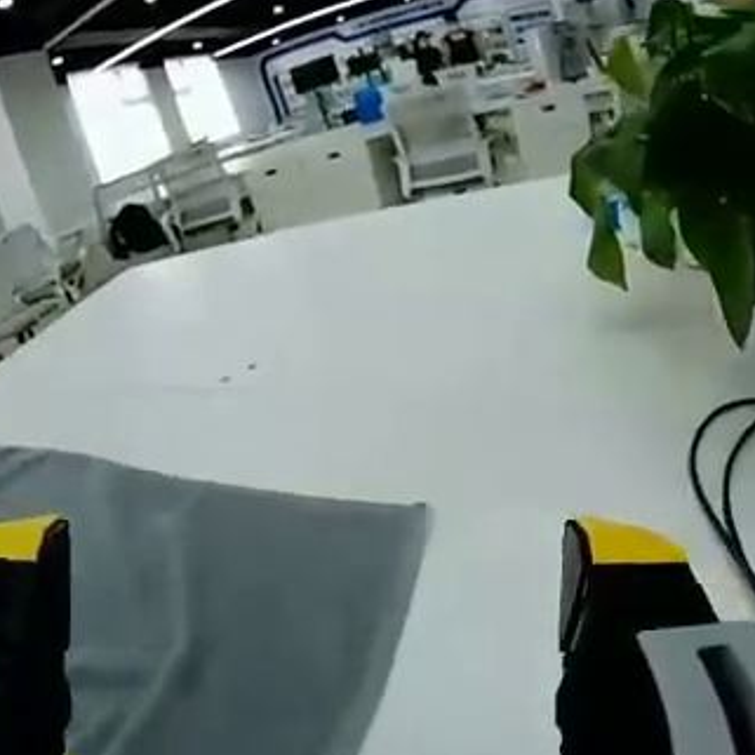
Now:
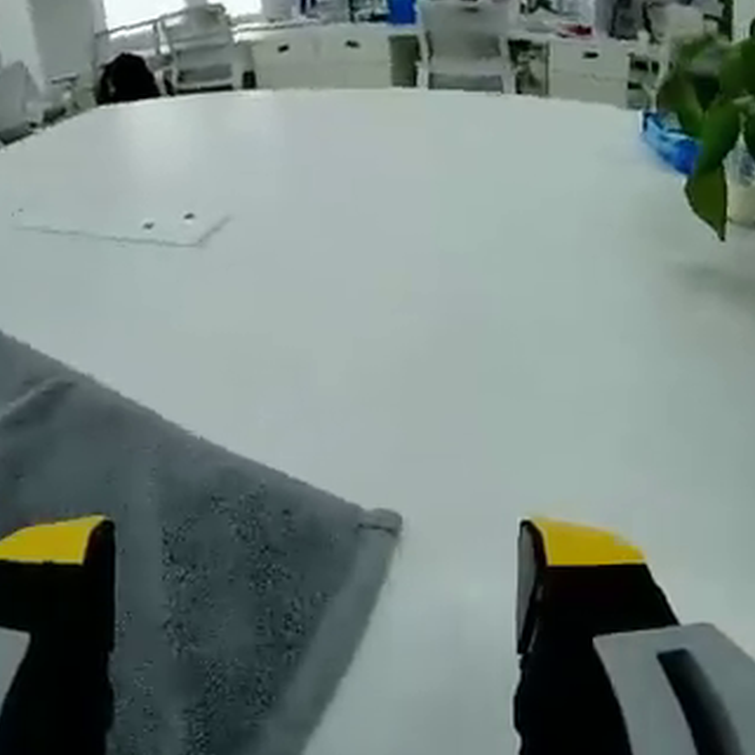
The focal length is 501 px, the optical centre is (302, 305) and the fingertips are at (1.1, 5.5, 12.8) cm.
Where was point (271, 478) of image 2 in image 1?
[337, 506]
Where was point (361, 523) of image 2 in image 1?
[404, 520]
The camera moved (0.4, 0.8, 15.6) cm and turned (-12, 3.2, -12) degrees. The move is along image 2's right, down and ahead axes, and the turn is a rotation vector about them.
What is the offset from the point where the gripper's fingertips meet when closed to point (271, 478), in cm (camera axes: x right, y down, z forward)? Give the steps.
Same point in image 1: (337, 506)
Lens distortion: too large to triangulate
Depth ≈ 18.5 cm
Right of the camera ≈ -1.2 cm
Down from the camera ≈ 6.7 cm
Offset = (right, down, depth) − fingertips = (-1.2, 6.7, 18.5) − (1.1, 5.5, 12.8) = (-2.3, 1.2, 5.7) cm
Is that point where the fingertips would close? no
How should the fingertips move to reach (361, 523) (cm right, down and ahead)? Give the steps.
Same point in image 1: (404, 520)
Lens distortion: too large to triangulate
Depth ≈ 16.5 cm
Right of the camera ≈ 2.1 cm
Down from the camera ≈ 7.8 cm
Offset = (right, down, depth) − fingertips = (2.1, 7.8, 16.5) − (1.1, 5.5, 12.8) = (1.0, 2.3, 3.7) cm
Is that point where the fingertips would close? no
